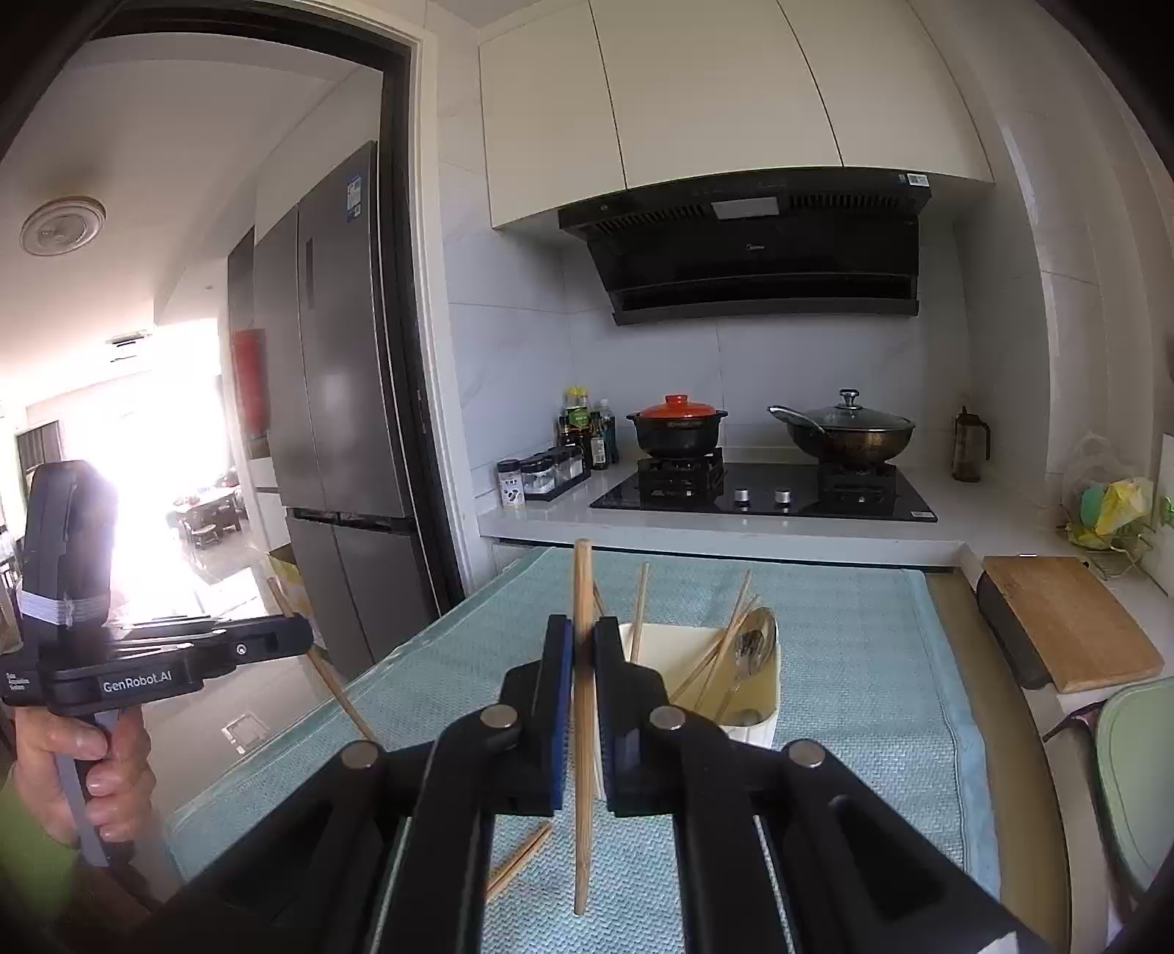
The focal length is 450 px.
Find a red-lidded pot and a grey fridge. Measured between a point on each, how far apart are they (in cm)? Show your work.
Red-lidded pot: at (674, 428), depth ≈ 102.0 cm
Grey fridge: at (340, 452), depth ≈ 116.3 cm
Gap in the image plane ≈ 91.0 cm
Depth gap = 116.3 - 102.0 = 14.3 cm
Total distance = √(gap in the image plane² + depth gap²) = √(91.0² + 14.3²) = 92.1 cm
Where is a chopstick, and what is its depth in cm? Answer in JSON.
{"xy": [523, 856], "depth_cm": 29.5}
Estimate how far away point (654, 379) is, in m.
1.339
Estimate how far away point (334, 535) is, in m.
1.311
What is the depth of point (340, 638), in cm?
154.8
